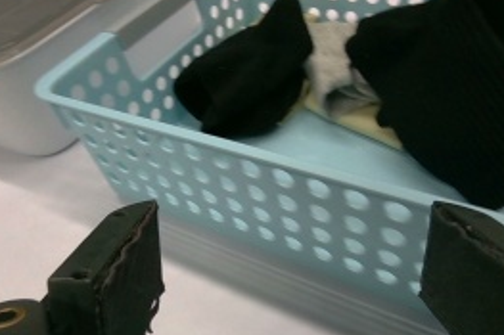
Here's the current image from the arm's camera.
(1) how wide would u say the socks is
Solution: The physical width of the socks comes out to 9 cm.
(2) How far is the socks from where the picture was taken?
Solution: The z-distance from the camera to the socks is 27 cm.
